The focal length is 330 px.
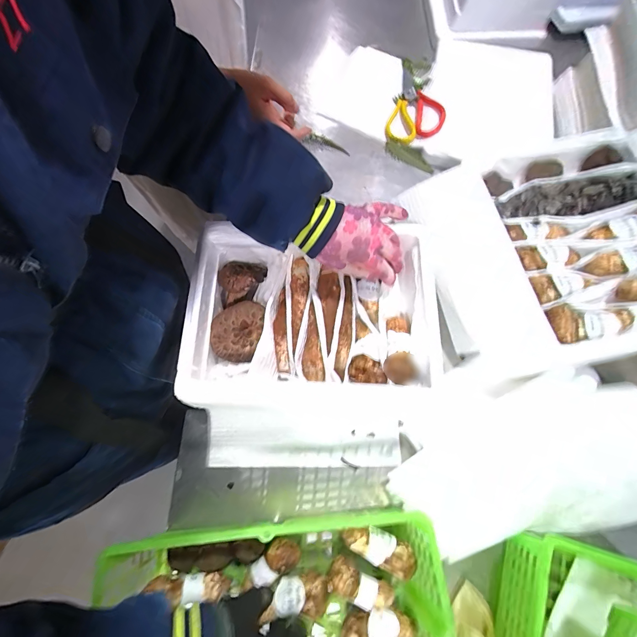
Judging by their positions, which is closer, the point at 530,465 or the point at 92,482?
the point at 92,482

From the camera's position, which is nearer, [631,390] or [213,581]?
[213,581]

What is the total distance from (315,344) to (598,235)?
0.383 meters

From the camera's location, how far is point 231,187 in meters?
0.332

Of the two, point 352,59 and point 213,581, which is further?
point 352,59

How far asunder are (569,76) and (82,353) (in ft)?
3.080

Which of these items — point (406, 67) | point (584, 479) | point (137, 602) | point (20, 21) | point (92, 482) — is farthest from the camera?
point (406, 67)

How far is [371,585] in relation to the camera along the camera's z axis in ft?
1.253

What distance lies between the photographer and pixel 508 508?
41.1 centimetres

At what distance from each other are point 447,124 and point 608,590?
3.704ft

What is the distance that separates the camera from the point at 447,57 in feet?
2.525

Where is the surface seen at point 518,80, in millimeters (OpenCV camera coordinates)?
(471, -560, 768)

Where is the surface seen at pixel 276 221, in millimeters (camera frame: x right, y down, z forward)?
(-44, -102, 344)

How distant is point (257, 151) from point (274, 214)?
0.059m

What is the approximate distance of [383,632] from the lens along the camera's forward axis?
0.367m

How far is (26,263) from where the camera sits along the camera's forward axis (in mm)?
154

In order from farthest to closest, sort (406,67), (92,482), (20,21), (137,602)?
(406,67) → (92,482) → (137,602) → (20,21)

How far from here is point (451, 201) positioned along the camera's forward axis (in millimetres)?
448

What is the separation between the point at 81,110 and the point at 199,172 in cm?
15.4

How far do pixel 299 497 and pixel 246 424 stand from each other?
119 mm

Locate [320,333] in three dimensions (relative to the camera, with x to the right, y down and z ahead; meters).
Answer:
(0.002, 0.019, 0.422)

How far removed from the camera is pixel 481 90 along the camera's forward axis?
2.805 ft

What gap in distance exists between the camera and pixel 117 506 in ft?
3.536
